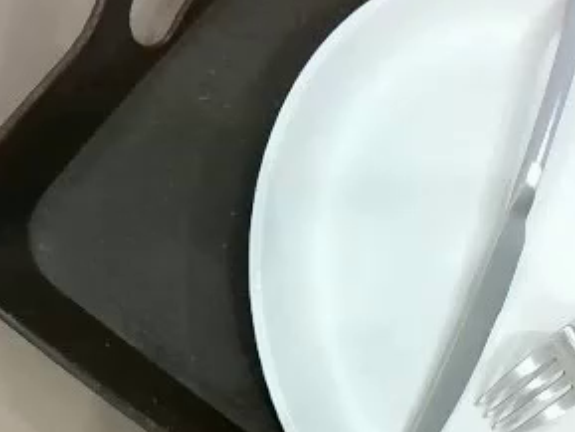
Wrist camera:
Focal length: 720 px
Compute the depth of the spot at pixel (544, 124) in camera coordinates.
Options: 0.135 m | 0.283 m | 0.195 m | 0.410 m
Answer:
0.283 m
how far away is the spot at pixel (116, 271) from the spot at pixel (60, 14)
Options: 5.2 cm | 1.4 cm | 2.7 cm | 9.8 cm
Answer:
9.8 cm
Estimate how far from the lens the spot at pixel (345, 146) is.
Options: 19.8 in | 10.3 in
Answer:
10.3 in
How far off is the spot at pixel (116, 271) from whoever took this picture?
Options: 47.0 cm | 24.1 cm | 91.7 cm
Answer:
24.1 cm
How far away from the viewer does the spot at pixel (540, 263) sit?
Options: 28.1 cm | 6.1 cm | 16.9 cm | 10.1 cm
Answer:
28.1 cm
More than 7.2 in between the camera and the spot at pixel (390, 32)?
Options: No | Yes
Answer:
Yes
